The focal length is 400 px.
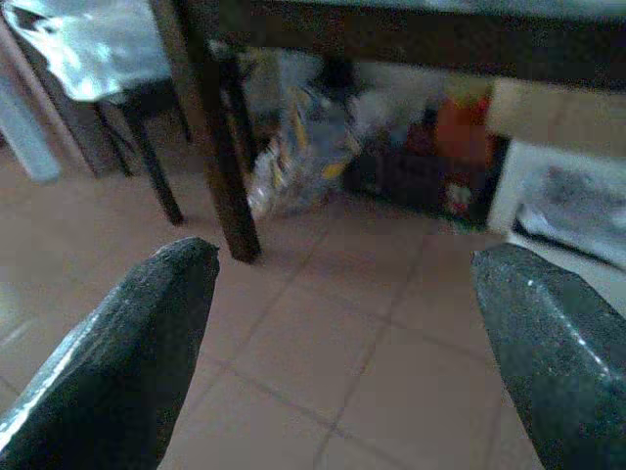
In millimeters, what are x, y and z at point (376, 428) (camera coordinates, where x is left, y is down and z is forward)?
(-124, 401, 799)

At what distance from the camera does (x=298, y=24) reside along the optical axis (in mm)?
575

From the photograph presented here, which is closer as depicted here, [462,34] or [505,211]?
[462,34]

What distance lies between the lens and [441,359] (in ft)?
2.894

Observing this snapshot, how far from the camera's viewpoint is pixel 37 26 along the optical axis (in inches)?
39.63

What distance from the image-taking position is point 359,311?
38.66 inches

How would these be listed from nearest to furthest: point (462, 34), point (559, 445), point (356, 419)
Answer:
1. point (559, 445)
2. point (462, 34)
3. point (356, 419)

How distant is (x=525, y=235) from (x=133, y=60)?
1.013 meters

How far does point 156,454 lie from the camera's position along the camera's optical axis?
7.1cm

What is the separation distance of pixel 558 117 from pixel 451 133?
24.8 centimetres

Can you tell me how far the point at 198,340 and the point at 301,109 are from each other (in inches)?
41.71

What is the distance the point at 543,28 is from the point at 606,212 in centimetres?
53.7

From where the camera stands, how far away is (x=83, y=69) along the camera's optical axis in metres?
0.973

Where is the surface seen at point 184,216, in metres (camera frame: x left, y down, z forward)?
(0.420, -0.040, 1.284)

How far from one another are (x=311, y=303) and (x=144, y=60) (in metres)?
0.752

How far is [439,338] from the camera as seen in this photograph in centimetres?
91.7

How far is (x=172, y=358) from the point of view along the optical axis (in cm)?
7.4

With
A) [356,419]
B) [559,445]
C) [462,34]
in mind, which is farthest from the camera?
[356,419]

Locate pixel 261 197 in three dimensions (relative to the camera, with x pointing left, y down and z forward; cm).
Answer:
(16.3, -9.8, 122.6)

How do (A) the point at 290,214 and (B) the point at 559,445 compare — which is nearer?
(B) the point at 559,445

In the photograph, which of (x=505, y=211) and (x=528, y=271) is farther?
(x=505, y=211)

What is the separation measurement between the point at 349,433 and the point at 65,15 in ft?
3.998

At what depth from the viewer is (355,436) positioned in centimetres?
79.2
